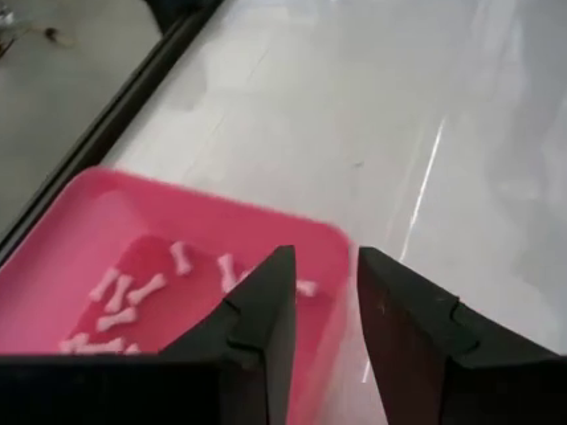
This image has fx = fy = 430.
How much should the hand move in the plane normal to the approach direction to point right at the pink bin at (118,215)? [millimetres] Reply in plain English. Aligning the claw with the pink bin at (118,215) in the gripper's frame takes 126 millimetres to the left and 59 millimetres down.
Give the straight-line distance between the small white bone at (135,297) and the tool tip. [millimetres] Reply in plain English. The Euclidean distance from the gripper fingertips to the small white bone at (135,297) is 203 millimetres.
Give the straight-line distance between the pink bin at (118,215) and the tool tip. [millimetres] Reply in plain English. The Euclidean distance from the gripper fingertips to the pink bin at (118,215) is 219 millimetres.
